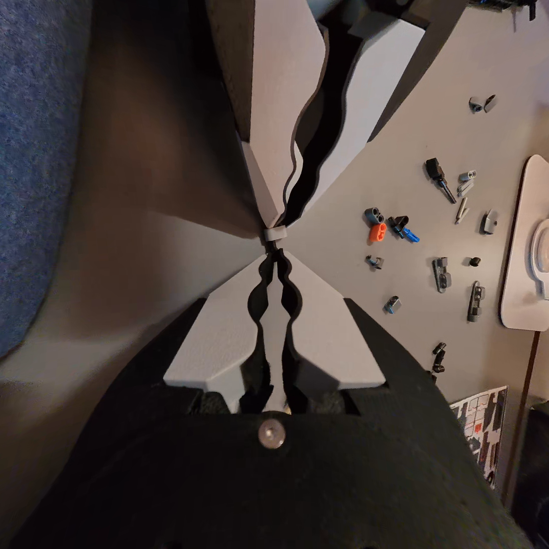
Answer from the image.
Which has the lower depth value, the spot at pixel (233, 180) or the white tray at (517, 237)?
spot at pixel (233, 180)
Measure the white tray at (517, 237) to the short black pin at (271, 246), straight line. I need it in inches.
13.4
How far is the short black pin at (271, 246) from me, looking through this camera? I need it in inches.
6.1
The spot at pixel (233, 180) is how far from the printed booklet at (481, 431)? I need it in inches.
16.7
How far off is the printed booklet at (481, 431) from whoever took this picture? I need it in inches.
11.8
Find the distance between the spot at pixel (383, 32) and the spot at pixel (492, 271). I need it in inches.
12.4
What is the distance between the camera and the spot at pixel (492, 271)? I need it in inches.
11.1
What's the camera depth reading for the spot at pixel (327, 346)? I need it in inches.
2.9
